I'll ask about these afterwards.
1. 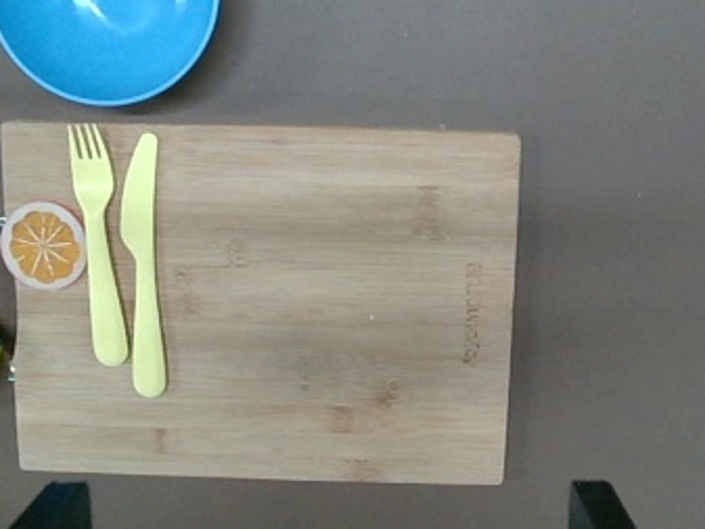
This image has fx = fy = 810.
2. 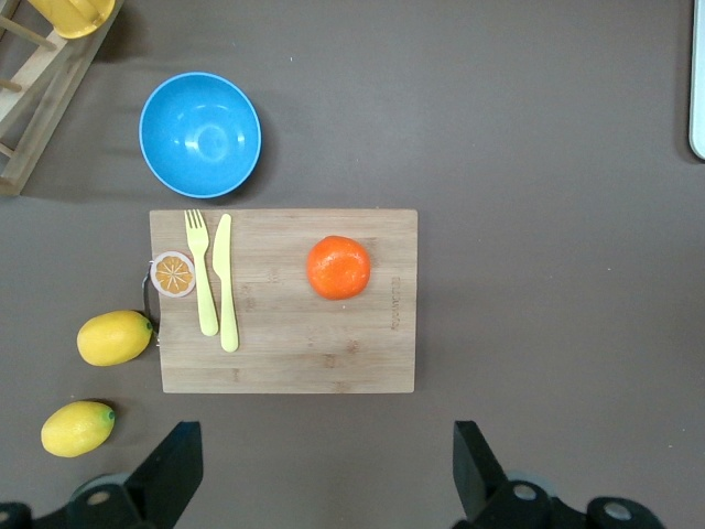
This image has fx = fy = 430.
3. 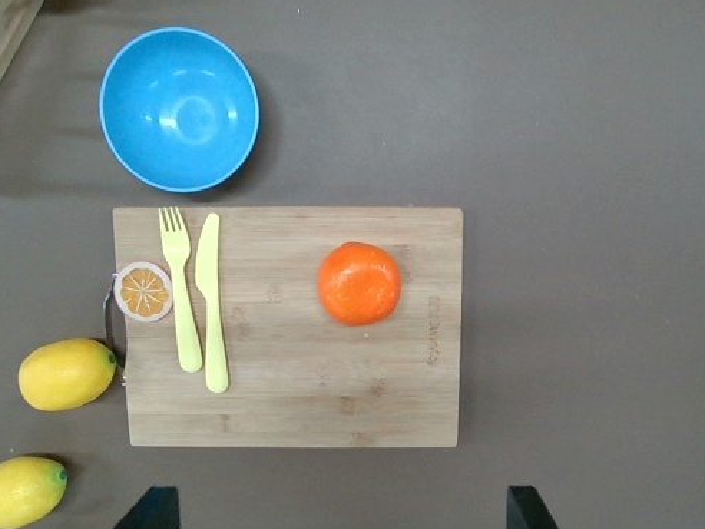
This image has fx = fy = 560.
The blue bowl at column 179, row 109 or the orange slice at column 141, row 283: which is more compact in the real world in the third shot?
the orange slice
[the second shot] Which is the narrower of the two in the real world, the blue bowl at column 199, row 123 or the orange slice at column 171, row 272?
the orange slice
